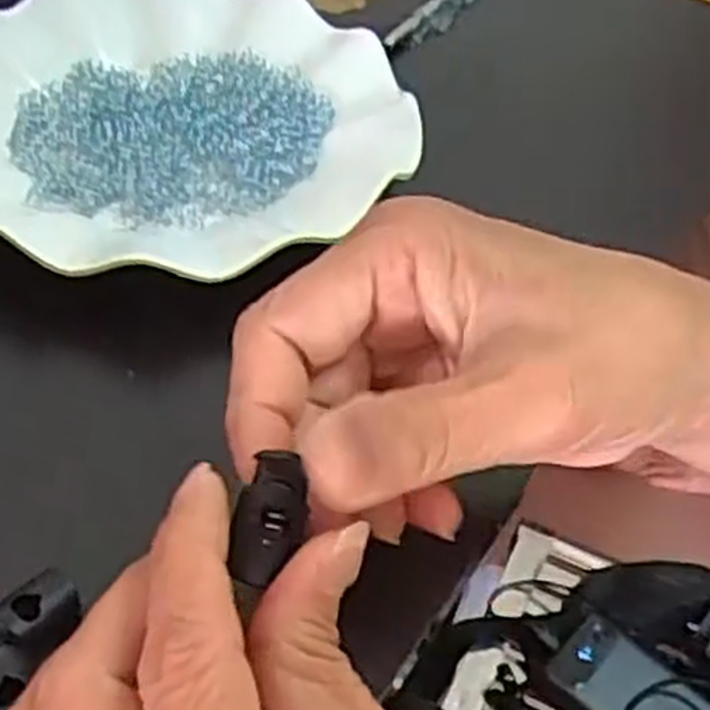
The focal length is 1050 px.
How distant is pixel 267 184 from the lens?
38.3 centimetres

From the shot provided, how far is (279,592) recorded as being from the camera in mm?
206

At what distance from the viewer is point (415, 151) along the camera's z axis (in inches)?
15.00

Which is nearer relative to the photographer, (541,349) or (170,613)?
(170,613)

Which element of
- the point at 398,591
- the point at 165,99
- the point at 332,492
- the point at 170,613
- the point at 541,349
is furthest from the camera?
the point at 165,99

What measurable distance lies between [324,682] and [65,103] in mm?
280

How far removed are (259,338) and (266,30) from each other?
25.9 cm

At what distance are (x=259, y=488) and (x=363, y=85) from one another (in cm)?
24.8

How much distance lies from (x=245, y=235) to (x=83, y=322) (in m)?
0.06

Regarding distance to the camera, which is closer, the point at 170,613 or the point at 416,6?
the point at 170,613

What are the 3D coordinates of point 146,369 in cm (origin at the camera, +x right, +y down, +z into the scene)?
(-7.3, 0.5, 36.2)

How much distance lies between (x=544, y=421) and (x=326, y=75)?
0.25 meters

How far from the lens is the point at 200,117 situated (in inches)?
15.73

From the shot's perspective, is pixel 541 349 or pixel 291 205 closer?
pixel 541 349

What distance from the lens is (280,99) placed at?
16.24 inches

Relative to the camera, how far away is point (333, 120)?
406 mm

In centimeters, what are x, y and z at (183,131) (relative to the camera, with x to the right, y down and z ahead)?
(-6.4, -8.4, 39.3)

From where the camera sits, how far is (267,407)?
230 mm

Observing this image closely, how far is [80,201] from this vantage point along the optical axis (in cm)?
36.7

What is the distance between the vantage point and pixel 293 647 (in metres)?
0.20

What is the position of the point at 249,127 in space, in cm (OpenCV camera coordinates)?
(-4.0, -8.6, 39.9)

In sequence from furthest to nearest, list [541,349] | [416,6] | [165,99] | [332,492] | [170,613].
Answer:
1. [416,6]
2. [165,99]
3. [541,349]
4. [332,492]
5. [170,613]

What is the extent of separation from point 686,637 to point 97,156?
59.9cm
